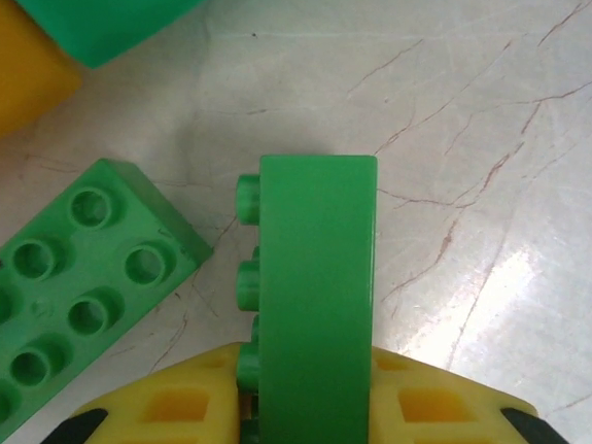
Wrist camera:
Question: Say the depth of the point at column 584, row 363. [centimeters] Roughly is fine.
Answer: That's 11 centimeters.

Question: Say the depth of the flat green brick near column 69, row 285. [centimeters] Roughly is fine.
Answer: That's 9 centimeters.

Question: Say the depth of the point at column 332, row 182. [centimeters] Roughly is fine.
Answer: That's 7 centimeters.

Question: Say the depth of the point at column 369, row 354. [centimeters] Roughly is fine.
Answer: That's 7 centimeters.

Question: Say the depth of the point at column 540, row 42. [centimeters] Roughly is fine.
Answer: That's 11 centimeters.

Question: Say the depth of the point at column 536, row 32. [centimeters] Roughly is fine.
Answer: That's 11 centimeters.

